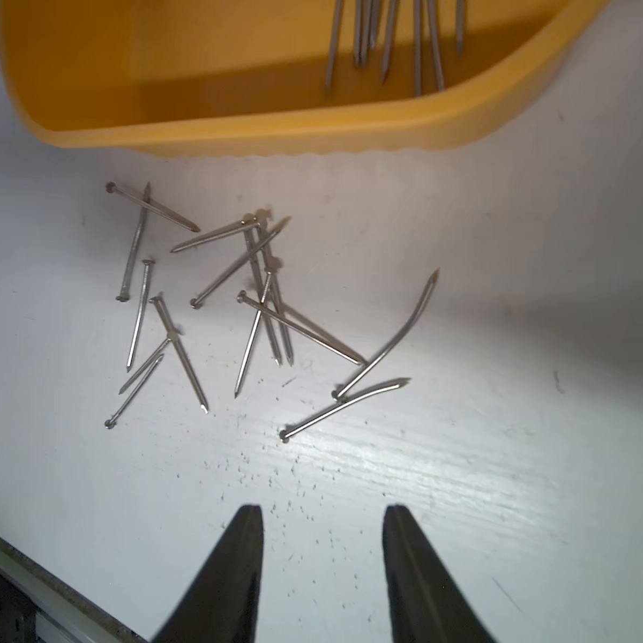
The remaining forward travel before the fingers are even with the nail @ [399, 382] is 2.9 in.
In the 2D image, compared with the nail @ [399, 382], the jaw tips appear lower.
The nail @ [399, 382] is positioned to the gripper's right.
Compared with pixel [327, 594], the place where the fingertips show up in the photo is higher.
